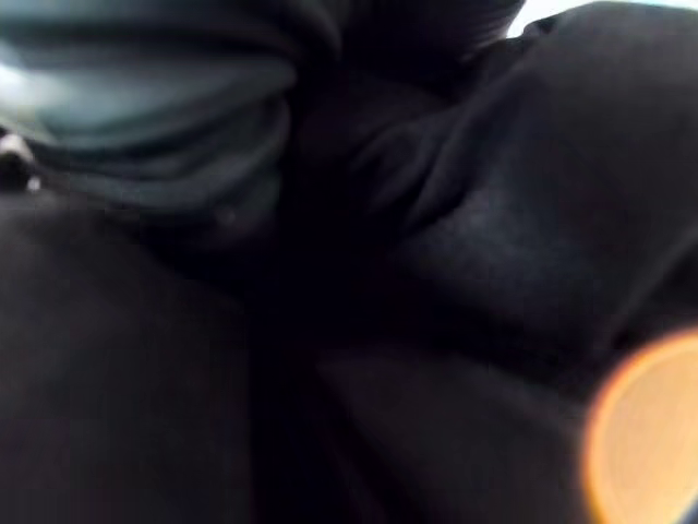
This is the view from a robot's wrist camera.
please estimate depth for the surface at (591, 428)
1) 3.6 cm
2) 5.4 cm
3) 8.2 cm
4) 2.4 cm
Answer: 3) 8.2 cm
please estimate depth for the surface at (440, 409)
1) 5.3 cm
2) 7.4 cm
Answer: 1) 5.3 cm
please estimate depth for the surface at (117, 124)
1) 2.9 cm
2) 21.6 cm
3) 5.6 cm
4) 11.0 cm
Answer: 3) 5.6 cm
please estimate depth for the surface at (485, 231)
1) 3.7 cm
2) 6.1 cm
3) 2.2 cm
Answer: 2) 6.1 cm
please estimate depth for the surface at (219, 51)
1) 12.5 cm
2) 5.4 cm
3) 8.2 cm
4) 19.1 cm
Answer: 2) 5.4 cm
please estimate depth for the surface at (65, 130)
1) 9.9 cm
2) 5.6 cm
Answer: 2) 5.6 cm
